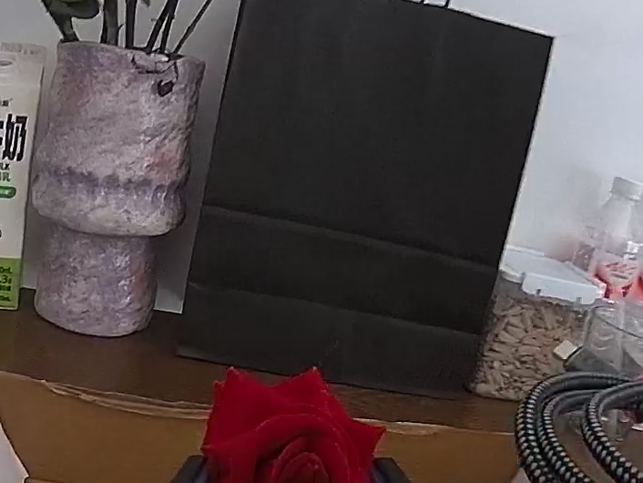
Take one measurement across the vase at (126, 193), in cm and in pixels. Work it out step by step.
Real span ≈ 12.5 cm
Edges: (34, 180), (183, 201)
Span in pixels = sqrt((183 - 34)^2 + (201 - 180)^2) = 150 px
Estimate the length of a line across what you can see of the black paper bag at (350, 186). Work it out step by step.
Real span ≈ 24.7 cm
Edges: (211, 157), (509, 219)
Span in pixels = sqrt((509 - 211)^2 + (219 - 157)^2) = 304 px
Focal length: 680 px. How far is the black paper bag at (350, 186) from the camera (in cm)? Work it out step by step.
Depth = focal length * real span / span in pixels = 680 * 24.7 / 304 = 55.2 cm
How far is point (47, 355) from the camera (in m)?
0.518
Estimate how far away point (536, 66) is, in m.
0.501
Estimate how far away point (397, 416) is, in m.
0.546
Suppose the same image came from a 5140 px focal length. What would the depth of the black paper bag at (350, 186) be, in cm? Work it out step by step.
Depth = focal length * real span / span in pixels = 5140 * 24.7 / 304 = 417.6 cm
